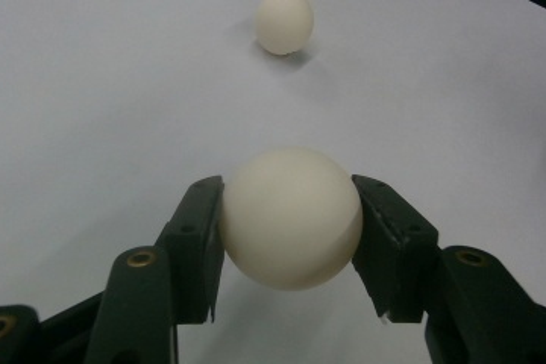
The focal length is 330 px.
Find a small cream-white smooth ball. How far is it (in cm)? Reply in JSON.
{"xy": [284, 15], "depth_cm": 20.3}
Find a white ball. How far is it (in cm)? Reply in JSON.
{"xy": [291, 207], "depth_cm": 6.9}
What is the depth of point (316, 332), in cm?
14.1
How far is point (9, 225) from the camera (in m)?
0.144
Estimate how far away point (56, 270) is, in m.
0.137
